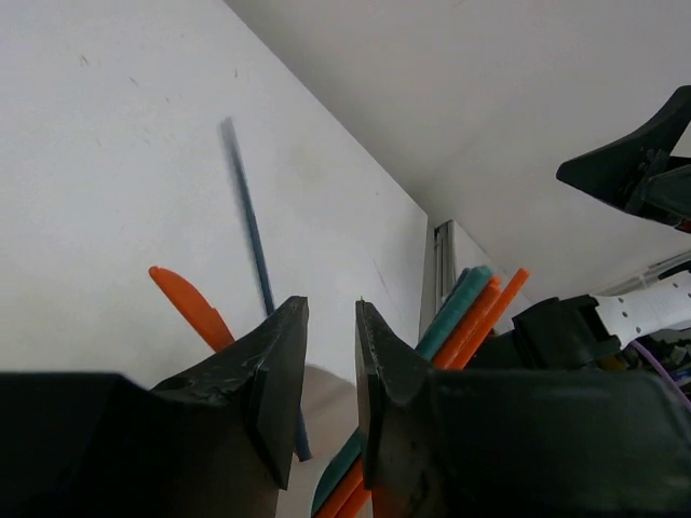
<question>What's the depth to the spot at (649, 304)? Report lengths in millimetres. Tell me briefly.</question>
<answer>It's about 472 millimetres away.</answer>
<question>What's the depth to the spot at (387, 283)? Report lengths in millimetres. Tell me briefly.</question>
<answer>It's about 478 millimetres away.</answer>
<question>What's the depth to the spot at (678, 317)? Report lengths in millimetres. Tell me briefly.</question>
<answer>It's about 474 millimetres away.</answer>
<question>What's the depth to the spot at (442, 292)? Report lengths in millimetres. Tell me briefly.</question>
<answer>It's about 607 millimetres away.</answer>
